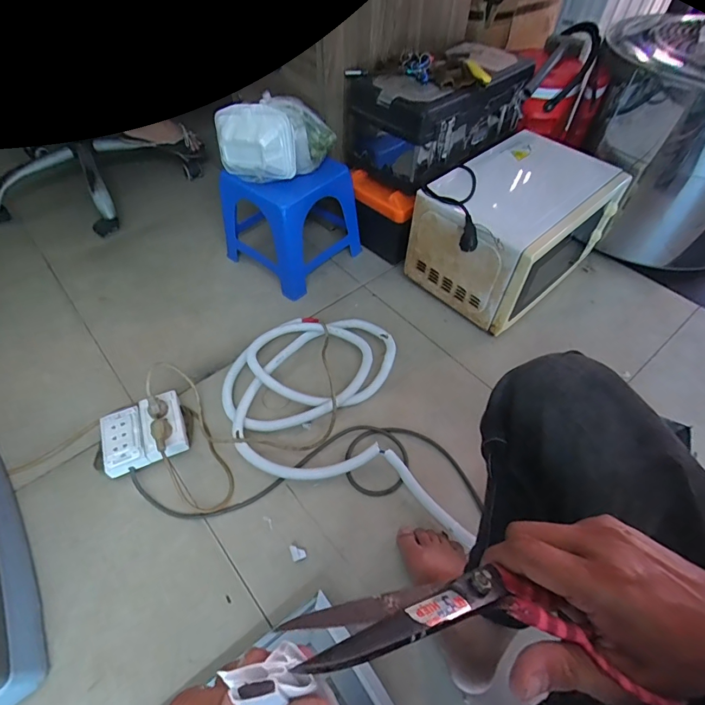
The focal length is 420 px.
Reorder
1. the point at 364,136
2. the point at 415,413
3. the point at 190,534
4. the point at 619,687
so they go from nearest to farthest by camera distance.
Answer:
the point at 619,687 → the point at 190,534 → the point at 415,413 → the point at 364,136

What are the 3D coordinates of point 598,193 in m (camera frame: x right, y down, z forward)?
(0.605, -0.391, 1.041)

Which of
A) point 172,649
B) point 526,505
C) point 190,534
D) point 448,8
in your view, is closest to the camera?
point 526,505

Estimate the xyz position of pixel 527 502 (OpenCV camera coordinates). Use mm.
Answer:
(184, 158, 445)

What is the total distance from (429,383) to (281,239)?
473 mm

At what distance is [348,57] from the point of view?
3.260 ft

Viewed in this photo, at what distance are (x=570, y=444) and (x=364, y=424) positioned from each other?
48.8cm

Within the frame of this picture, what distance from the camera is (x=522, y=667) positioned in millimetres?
208

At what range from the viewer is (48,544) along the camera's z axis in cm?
71.4

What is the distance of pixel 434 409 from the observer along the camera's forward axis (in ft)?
2.865

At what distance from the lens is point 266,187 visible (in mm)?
952

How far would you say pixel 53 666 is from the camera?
61.0 centimetres

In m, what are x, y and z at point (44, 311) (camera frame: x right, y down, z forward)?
(-0.774, -0.104, 1.064)

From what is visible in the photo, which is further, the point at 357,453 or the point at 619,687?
the point at 357,453

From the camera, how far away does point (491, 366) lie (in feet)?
3.045

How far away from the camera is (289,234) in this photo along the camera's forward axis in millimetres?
973

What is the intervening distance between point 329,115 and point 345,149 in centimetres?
9.0

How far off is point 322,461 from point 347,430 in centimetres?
8.2

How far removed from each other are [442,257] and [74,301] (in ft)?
3.052

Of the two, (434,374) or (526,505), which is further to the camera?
(434,374)

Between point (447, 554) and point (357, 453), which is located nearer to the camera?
point (447, 554)

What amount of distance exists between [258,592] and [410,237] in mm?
801

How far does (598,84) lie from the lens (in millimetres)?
1196
